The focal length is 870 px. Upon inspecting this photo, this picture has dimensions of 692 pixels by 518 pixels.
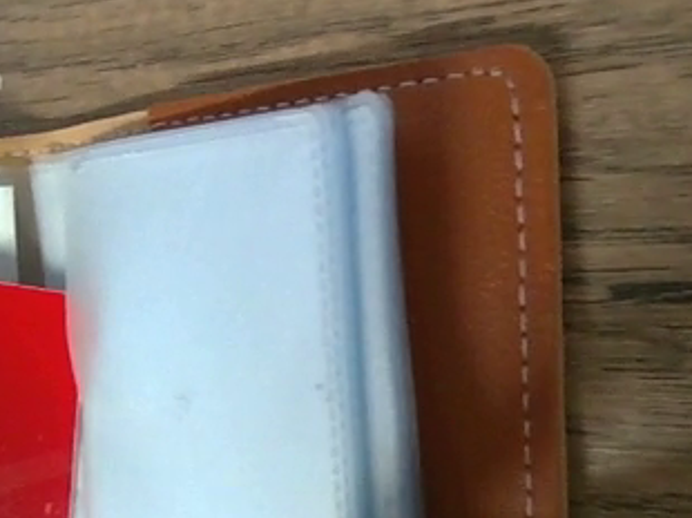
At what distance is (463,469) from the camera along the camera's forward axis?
9.8cm

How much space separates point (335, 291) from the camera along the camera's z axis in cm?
10.1

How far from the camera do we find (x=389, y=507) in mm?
98

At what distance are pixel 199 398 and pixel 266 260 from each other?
0.022m

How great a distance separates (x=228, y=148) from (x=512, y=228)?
0.037 meters

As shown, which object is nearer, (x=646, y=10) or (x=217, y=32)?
(x=646, y=10)

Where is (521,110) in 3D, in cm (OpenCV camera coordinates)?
(2.0, -1.6, 9.7)

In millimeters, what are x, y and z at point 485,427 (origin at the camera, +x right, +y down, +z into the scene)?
(16, 19, 97)

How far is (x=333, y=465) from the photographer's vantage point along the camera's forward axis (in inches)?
3.98

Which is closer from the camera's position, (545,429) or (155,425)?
(545,429)

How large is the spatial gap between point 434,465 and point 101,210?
0.060m

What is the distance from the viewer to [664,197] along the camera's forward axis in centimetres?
9.0

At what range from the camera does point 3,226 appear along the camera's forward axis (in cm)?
14.1

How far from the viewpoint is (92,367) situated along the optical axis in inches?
5.13

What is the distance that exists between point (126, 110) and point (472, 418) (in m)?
0.074

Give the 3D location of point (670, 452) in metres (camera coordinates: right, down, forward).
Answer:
(0.035, 0.021, 0.090)

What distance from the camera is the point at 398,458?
9.8cm

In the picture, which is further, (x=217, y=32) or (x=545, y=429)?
(x=217, y=32)

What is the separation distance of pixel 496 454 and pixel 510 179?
31 mm

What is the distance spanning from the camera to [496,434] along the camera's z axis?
96mm
